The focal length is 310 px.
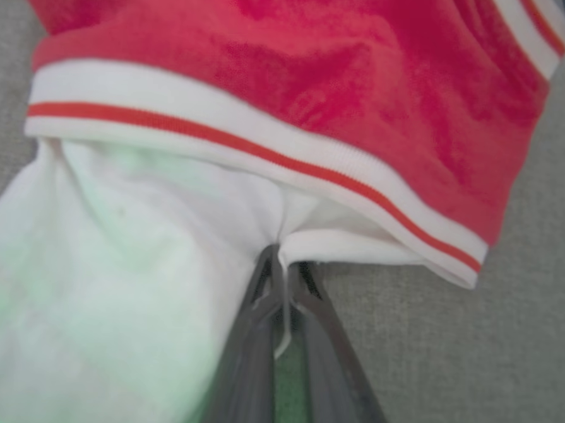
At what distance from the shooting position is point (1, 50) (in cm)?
9.2

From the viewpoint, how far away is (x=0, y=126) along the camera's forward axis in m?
0.087

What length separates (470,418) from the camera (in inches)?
3.38

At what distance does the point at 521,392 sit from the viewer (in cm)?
9.0

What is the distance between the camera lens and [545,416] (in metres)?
0.090
